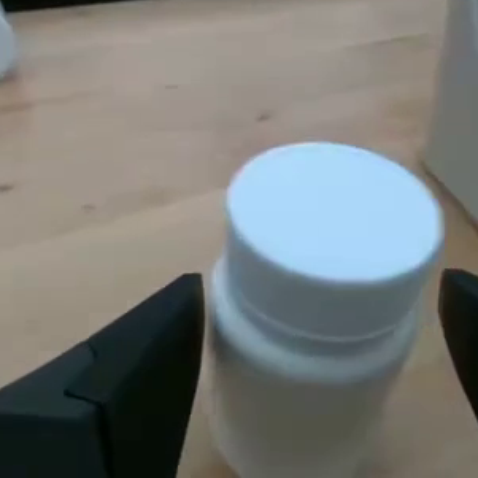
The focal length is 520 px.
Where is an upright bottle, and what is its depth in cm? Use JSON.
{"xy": [324, 296], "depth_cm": 7.5}
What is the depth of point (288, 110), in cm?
23.9
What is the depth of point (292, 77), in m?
0.265
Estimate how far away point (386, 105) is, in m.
0.250
